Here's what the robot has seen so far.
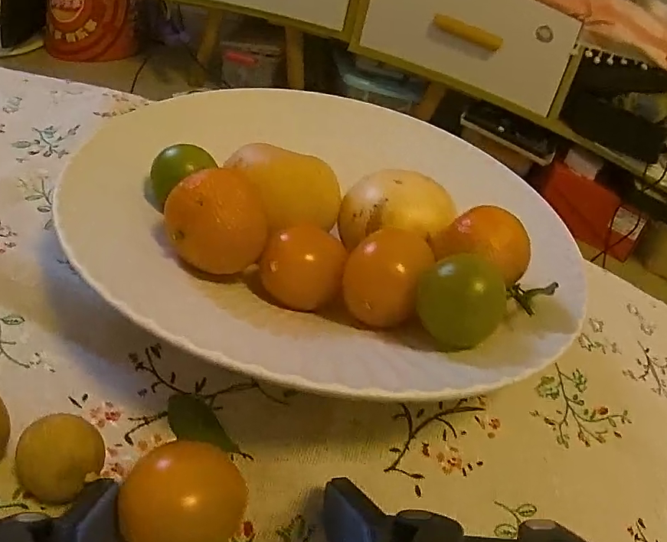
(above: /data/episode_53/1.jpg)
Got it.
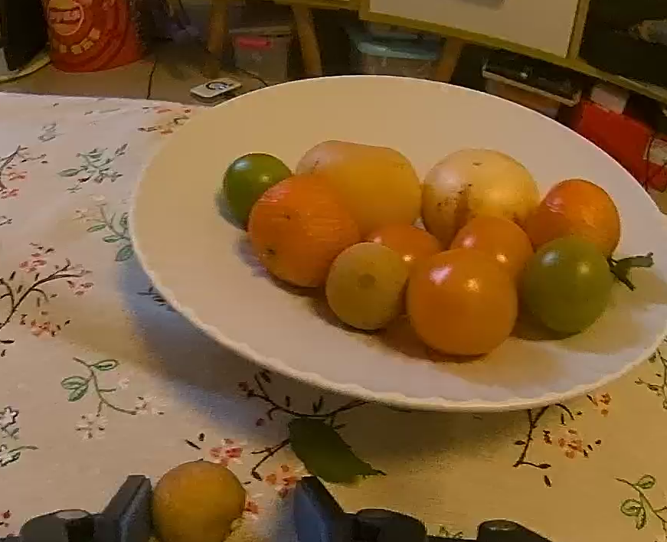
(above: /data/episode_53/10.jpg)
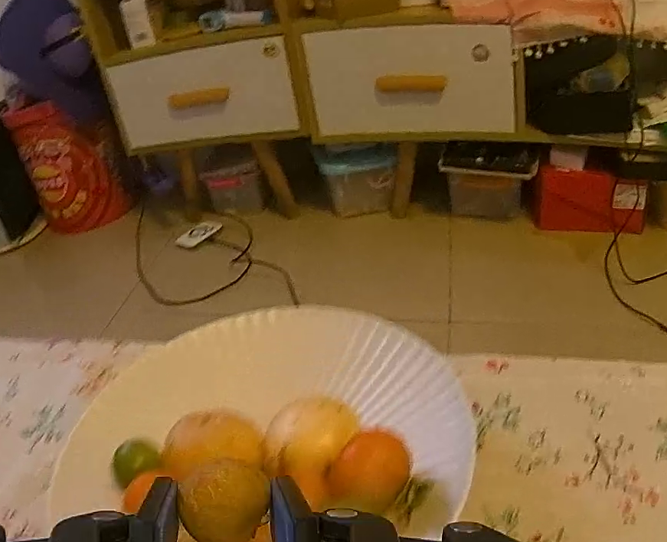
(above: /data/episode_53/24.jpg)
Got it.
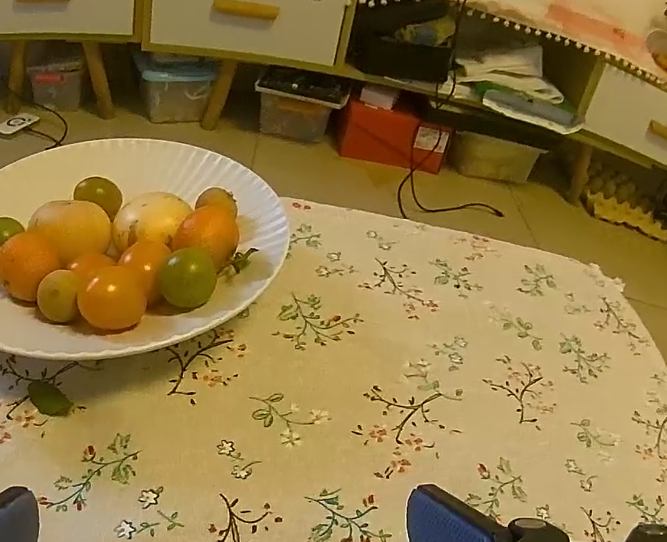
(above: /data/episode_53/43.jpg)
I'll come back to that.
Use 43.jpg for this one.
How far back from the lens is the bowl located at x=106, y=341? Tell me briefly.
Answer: Relative to the camera, the bowl located at x=106, y=341 sits at a depth of 24.4 cm.
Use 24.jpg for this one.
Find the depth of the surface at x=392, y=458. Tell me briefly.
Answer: The distance from the camera to the surface at x=392, y=458 is 22.2 cm.
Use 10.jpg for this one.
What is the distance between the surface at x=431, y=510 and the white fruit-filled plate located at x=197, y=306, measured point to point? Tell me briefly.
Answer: The surface at x=431, y=510 and the white fruit-filled plate located at x=197, y=306 are 9.0 cm apart.
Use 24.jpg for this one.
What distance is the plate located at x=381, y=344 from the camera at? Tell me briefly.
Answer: From the lens, the plate located at x=381, y=344 is about 30.6 cm away.
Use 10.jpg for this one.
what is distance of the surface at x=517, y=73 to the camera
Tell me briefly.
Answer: The camera sees the surface at x=517, y=73 at a depth of 97.4 cm.
